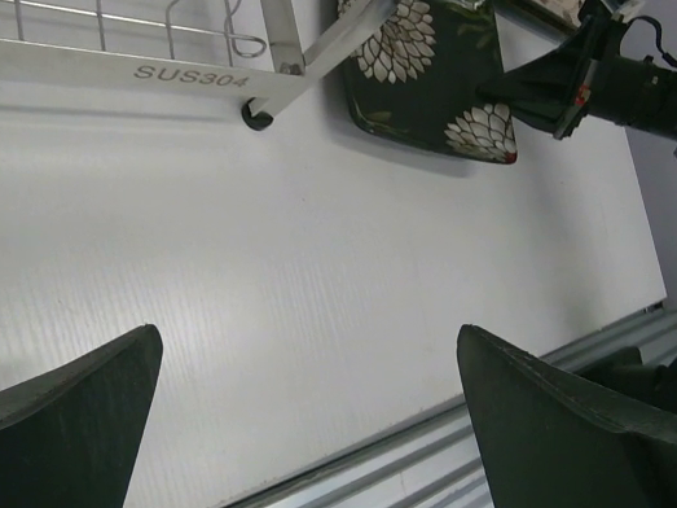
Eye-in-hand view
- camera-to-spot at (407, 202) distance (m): 0.457
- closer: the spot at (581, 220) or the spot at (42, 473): spot at (42, 473)
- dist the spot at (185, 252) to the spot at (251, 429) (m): 0.125
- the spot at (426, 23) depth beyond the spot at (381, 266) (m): 0.071
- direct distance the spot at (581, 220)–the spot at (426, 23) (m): 0.318
